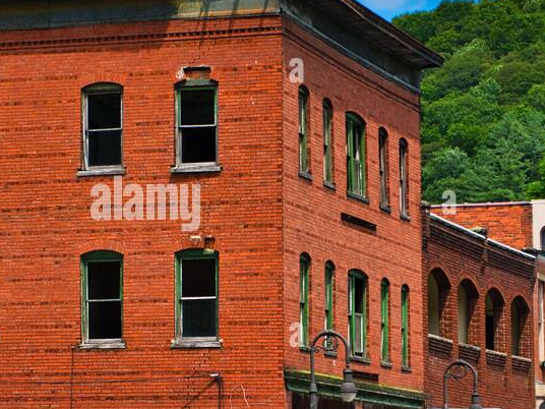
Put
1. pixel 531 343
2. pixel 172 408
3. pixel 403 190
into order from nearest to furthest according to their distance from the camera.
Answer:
pixel 172 408 < pixel 403 190 < pixel 531 343

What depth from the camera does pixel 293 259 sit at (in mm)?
40502

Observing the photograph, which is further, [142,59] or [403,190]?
[403,190]

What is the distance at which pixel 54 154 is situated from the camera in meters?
40.8

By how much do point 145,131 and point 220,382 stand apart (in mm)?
5373

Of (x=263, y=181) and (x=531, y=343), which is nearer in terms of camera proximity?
(x=263, y=181)

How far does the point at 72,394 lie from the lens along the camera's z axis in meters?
40.1

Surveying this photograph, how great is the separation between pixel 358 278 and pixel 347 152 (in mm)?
2911

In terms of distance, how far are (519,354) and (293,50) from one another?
1922cm

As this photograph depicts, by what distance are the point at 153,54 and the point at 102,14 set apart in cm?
138

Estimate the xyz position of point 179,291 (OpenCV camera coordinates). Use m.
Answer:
(-1.89, 1.76, 40.09)

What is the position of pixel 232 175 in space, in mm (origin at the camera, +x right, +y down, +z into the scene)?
(-814, -587, 40118)

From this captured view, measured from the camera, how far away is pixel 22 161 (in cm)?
4088

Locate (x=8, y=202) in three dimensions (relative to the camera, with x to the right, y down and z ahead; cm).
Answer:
(-547, -4, 4081)

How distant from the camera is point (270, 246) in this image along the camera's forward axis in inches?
1567

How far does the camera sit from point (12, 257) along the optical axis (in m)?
40.7

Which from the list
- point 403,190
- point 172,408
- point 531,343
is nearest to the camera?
point 172,408

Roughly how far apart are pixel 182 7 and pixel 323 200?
5459 mm

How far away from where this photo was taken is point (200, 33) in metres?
40.5

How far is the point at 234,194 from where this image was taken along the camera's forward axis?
4005 cm

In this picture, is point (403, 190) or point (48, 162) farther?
point (403, 190)

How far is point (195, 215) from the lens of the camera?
4008cm

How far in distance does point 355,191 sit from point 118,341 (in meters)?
7.94
